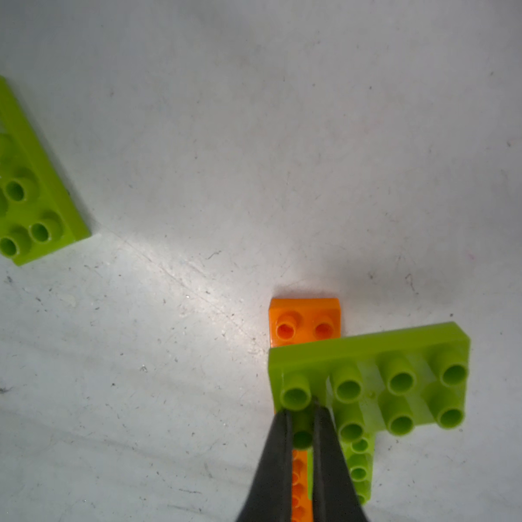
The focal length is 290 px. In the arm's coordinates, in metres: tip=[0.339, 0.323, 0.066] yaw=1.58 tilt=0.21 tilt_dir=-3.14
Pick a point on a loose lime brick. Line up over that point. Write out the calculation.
Loose lime brick: at (7, 167)
Going straight down, the gripper lands at: (306, 428)
Gap right in the image: about -0.117 m
Gap up in the image: about 0.077 m
Image right, in the arm's axes = (cos(yaw), sin(yaw)) = (cos(1.58), sin(1.58)) = (-0.009, 1.000)
Image up, in the arm's axes = (-sin(yaw), cos(yaw)) = (-1.000, -0.009)
Move = gap right * image right + gap up * image up = -0.117 * (-0.009, 1.000) + 0.077 * (-1.000, -0.009) = (-0.076, -0.118) m
Goal = tip + move = (0.339, 0.323) + (-0.076, -0.118) = (0.263, 0.205) m
Distance to move = sqrt((-0.076)^2 + (-0.118)^2) = 0.140 m
Lined up before moving (within 0.02 m)? 0.140 >= 0.02, so no
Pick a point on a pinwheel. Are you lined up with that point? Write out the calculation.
Pinwheel: at (368, 361)
Going straight down, the gripper lands at: (306, 428)
Gap right in the image: about 0.019 m
Gap up in the image: about 0.022 m
Image right, in the arm's axes = (cos(yaw), sin(yaw)) = (cos(1.58), sin(1.58)) = (-0.009, 1.000)
Image up, in the arm's axes = (-sin(yaw), cos(yaw)) = (-1.000, -0.009)
Move = gap right * image right + gap up * image up = 0.019 * (-0.009, 1.000) + 0.022 * (-1.000, -0.009) = (-0.022, 0.019) m
Goal = tip + move = (0.339, 0.323) + (-0.022, 0.019) = (0.317, 0.342) m
Distance to move = sqrt((-0.022)^2 + 0.019^2) = 0.029 m
Lined up (within 0.02 m)? 0.029 >= 0.02, so no
